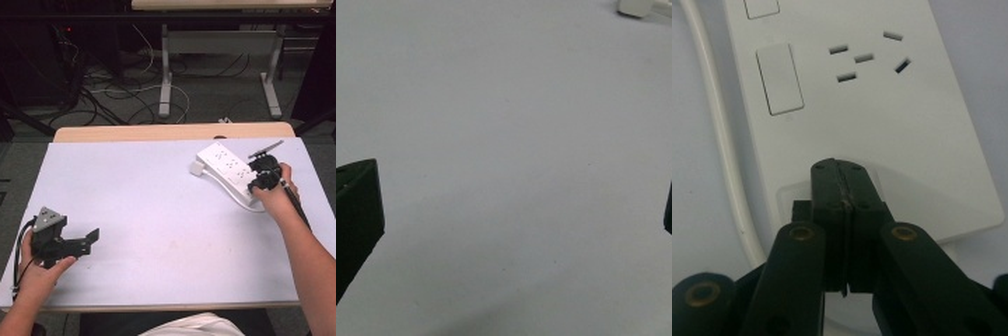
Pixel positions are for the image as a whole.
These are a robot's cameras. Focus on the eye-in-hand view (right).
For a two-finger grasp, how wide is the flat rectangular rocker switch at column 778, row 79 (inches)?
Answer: about 0.5 inches
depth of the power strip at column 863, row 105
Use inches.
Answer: about 4.6 inches
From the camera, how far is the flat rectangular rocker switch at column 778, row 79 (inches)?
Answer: about 4.8 inches
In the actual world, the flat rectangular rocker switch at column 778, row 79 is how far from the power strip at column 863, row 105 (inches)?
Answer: about 1.4 inches
